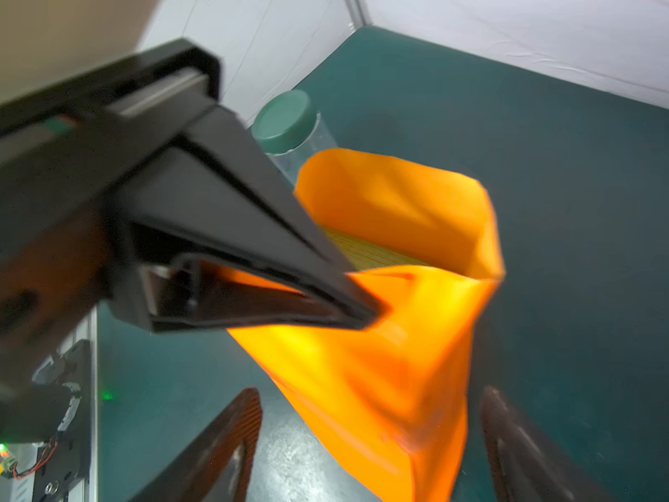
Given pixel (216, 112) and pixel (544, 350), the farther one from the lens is pixel (544, 350).
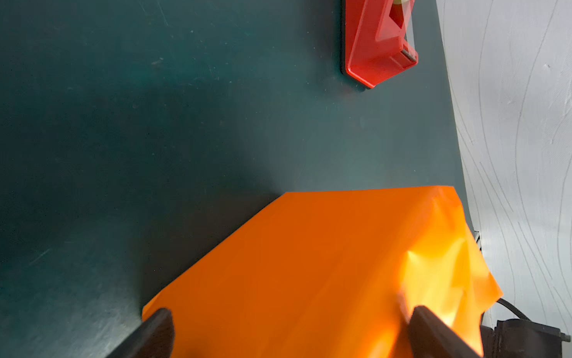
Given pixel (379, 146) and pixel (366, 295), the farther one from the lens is pixel (379, 146).
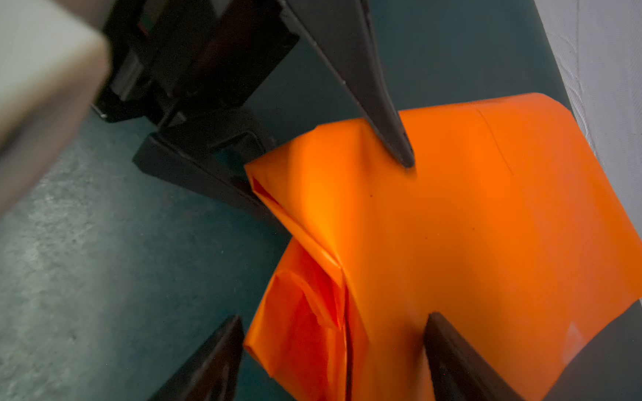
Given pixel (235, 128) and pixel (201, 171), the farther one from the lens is pixel (235, 128).
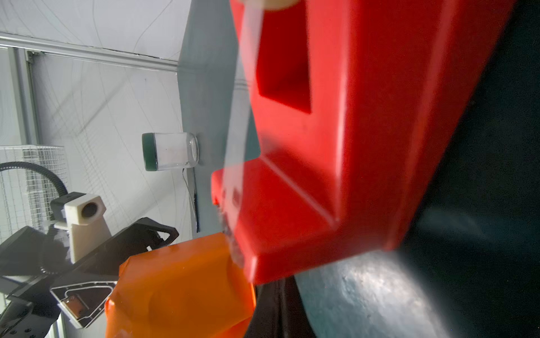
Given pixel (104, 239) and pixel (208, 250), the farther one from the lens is pixel (104, 239).
